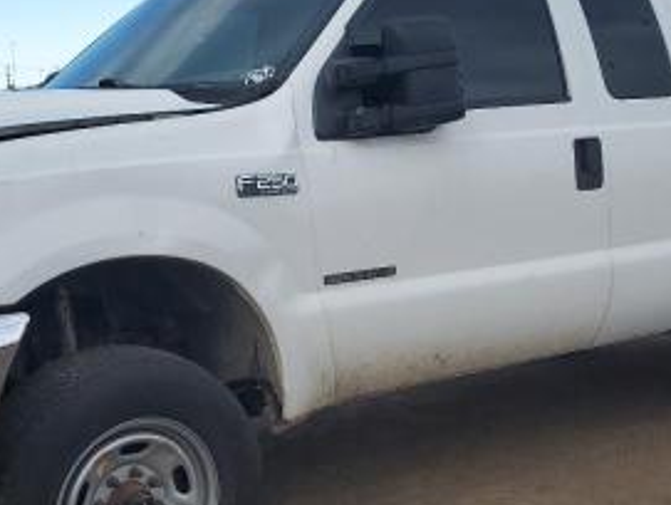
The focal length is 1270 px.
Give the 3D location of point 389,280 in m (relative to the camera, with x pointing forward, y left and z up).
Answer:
(4.17, -0.18, -0.09)

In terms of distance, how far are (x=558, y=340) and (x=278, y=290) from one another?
1.33 metres

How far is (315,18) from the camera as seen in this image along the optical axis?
421cm

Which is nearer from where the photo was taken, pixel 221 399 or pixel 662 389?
pixel 221 399

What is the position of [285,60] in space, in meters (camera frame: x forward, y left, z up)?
(4.11, 0.16, 0.62)

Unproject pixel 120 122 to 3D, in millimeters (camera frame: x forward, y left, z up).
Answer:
(3682, 624, 376)

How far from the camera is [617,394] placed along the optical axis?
6415mm

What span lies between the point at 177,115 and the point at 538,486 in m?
2.23

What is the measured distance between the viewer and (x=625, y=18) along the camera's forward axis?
5152 millimetres

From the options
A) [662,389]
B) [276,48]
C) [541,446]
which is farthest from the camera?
[662,389]

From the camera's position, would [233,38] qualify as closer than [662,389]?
Yes

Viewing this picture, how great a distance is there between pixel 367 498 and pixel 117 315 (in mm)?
1384

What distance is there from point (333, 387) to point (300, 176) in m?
0.69

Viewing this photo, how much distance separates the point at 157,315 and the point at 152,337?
79 millimetres

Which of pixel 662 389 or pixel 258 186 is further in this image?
pixel 662 389

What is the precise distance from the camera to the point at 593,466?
17.3 ft

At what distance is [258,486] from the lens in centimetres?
375

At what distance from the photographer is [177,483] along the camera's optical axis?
12.1ft

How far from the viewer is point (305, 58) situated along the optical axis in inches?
161

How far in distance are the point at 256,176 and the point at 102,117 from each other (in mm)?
493

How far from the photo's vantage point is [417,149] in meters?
4.24

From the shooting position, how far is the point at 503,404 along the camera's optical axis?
6.23 m

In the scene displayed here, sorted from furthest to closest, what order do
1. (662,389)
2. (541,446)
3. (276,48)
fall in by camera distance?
1. (662,389)
2. (541,446)
3. (276,48)
